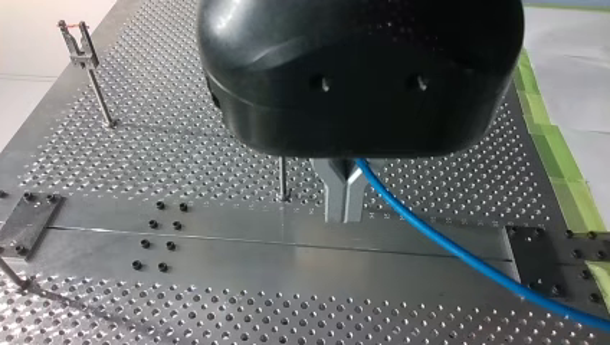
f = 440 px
- the point at 560,285 camera range (millimetres): 510
- real distance the point at 435,204 to the point at 87,270 (millimetres): 439
- camera-nearest of the point at 233,308 and the point at 53,49: point at 233,308
